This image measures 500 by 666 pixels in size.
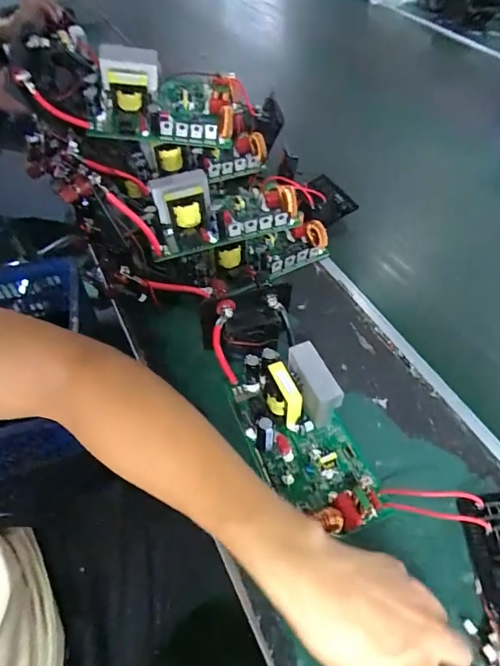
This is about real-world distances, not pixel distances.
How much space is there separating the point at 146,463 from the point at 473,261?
4.201 ft

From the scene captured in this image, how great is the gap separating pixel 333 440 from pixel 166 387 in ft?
0.591

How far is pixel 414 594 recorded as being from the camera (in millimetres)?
281

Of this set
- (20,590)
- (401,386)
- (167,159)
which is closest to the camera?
(20,590)

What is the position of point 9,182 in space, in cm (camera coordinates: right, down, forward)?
(-62.5, -39.2, 113.4)

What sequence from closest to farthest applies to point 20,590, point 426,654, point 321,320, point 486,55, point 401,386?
point 426,654, point 20,590, point 401,386, point 321,320, point 486,55

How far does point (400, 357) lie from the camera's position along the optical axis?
50.4 cm

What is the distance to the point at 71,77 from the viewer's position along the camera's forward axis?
0.566 m

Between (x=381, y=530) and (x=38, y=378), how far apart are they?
0.307 meters

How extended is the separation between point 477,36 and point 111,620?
4.831 feet

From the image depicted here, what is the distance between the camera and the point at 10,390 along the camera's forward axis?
0.314 m

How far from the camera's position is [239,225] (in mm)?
535

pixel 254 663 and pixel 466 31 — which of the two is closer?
pixel 254 663

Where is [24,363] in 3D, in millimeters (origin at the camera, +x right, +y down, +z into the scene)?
(-166, 23, 321)

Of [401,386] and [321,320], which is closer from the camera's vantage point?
[401,386]

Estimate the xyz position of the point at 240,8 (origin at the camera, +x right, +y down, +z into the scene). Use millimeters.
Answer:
(-41, -1390, 1864)

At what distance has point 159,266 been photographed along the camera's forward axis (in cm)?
52.3

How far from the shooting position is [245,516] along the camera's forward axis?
0.290m

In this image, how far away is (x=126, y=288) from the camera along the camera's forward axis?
49.9 centimetres

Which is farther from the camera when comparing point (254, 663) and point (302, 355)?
point (254, 663)

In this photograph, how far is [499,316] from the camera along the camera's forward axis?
1.225m

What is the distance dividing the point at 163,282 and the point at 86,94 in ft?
0.883

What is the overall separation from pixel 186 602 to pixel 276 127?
0.693 m
